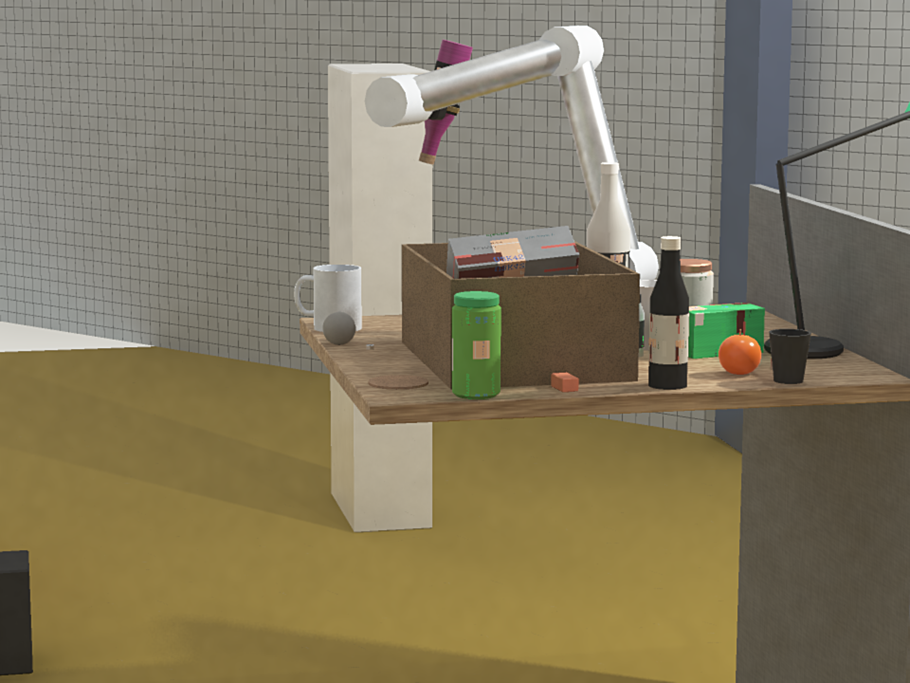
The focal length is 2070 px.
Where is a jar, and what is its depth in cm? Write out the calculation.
Position in the image: (476, 345)
Endpoints: (476, 291), (476, 398)
Span in the image = 398 - 291 = 107 px
Real span ≈ 16.0 cm
Depth = focal length * real span / span in the image = 2070 * 16.0 / 107 = 309.5 cm
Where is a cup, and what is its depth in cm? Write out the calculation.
Position in the image: (789, 355)
Endpoints: (772, 356), (807, 356)
Span in the image = 807 - 772 = 35 px
Real span ≈ 5.4 cm
Depth = focal length * real span / span in the image = 2070 * 5.4 / 35 = 319.4 cm
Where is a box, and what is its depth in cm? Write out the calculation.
Position in the image: (514, 254)
Endpoints: (448, 254), (577, 250)
Span in the image = sqrt((577 - 448)^2 + (254 - 250)^2) = 129 px
Real span ≈ 20.7 cm
Depth = focal length * real span / span in the image = 2070 * 20.7 / 129 = 332.2 cm
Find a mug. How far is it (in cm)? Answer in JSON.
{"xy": [333, 293], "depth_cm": 362.9}
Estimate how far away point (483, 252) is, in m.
3.281
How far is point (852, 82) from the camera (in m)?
5.877
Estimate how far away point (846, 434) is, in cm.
351.2
